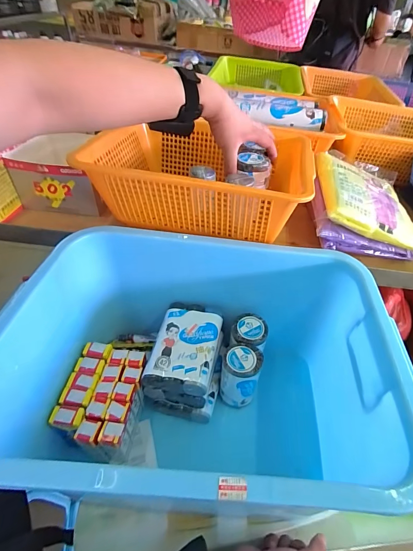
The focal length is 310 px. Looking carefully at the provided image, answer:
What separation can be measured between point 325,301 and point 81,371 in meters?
0.405

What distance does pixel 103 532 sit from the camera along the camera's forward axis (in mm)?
450

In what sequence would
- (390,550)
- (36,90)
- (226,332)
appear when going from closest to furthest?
(36,90), (226,332), (390,550)

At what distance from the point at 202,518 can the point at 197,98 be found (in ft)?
1.966

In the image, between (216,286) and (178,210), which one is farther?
(216,286)

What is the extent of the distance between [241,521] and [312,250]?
419mm

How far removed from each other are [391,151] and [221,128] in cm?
43.2

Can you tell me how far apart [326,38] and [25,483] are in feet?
5.613

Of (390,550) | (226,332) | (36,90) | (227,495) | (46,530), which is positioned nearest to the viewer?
(227,495)

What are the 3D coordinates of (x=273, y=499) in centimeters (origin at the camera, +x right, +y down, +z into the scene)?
(5.7, 18.2, 24.6)

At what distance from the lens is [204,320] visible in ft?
1.749

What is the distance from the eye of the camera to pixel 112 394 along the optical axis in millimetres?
472

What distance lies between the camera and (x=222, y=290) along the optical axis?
1.849 ft

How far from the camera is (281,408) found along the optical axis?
58.0 centimetres

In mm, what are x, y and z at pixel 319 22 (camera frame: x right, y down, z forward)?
(499, -1093, 1259)

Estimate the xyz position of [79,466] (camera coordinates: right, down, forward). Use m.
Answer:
(-0.102, 0.160, 0.273)

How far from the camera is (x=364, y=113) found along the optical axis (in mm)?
797

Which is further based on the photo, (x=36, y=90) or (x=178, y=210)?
(x=178, y=210)

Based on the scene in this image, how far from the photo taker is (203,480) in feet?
0.852

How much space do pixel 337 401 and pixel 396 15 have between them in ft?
7.926

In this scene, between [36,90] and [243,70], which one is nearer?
[36,90]

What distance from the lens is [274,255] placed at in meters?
0.482

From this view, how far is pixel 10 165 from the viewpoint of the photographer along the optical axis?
0.542 meters
